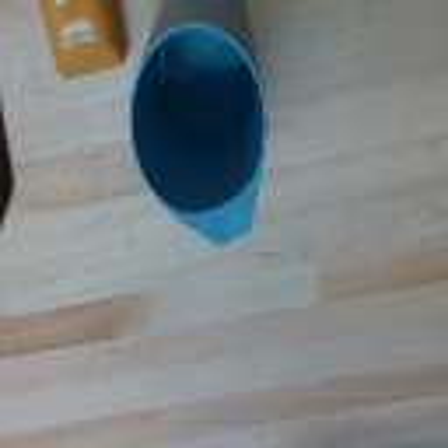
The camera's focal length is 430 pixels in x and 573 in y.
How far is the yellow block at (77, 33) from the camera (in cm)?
28.3
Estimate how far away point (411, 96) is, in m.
0.336
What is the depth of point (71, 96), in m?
0.334
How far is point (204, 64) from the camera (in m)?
0.328
